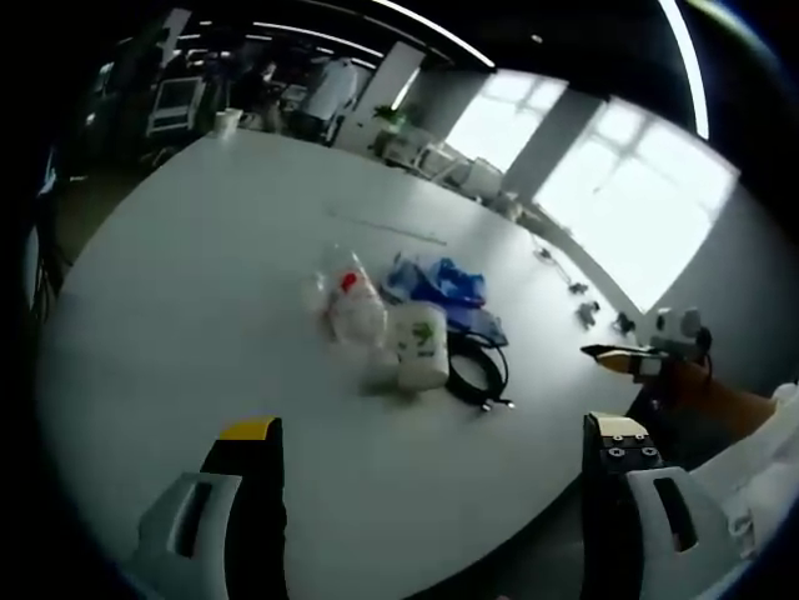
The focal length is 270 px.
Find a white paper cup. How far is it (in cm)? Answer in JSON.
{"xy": [417, 321], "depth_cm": 27.8}
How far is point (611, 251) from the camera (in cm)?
204.1
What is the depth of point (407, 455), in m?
0.224
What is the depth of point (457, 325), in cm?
40.7
